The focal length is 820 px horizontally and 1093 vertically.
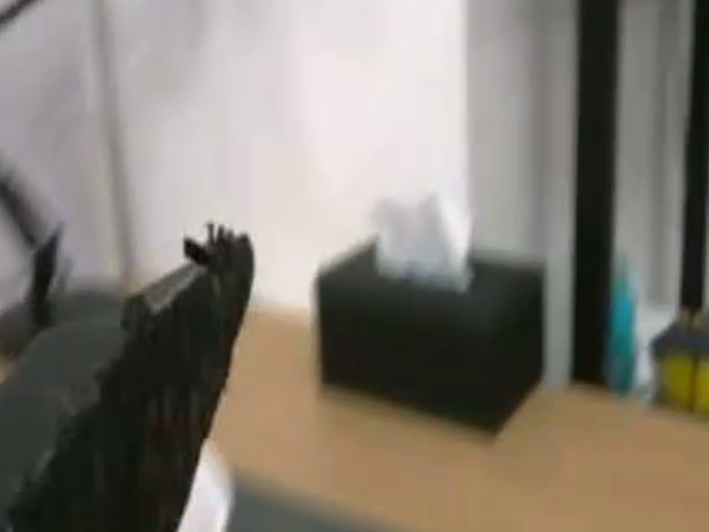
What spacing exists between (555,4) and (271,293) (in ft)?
1.447

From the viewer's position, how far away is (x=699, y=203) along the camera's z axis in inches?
53.17

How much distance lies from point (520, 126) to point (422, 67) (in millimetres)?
146

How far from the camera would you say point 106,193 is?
1.156m

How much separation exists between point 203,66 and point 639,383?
2.068 ft

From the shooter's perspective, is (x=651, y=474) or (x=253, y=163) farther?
(x=253, y=163)

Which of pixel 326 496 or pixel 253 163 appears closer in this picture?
pixel 326 496

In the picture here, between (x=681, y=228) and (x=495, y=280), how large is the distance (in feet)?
2.441

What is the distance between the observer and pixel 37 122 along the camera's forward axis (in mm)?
1173

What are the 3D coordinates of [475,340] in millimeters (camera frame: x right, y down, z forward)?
(113, 51, 740)

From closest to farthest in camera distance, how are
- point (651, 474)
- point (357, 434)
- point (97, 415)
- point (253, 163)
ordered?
point (97, 415) → point (651, 474) → point (357, 434) → point (253, 163)

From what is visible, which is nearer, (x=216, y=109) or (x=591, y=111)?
(x=591, y=111)

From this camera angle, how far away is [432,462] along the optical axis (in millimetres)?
734

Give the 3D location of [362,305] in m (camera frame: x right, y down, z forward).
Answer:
(0.012, 0.028, 0.810)

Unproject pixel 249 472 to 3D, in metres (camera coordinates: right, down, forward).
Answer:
(-0.086, 0.136, 0.749)

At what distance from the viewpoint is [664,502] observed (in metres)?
0.641

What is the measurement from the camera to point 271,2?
38.02 inches

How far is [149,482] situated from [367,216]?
0.849 metres

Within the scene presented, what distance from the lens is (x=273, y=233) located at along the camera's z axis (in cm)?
103.6

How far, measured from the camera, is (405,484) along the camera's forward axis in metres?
0.708

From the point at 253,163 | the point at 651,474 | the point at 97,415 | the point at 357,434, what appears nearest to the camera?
the point at 97,415

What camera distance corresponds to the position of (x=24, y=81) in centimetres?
116.4

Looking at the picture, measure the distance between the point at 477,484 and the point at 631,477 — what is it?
5.29 inches
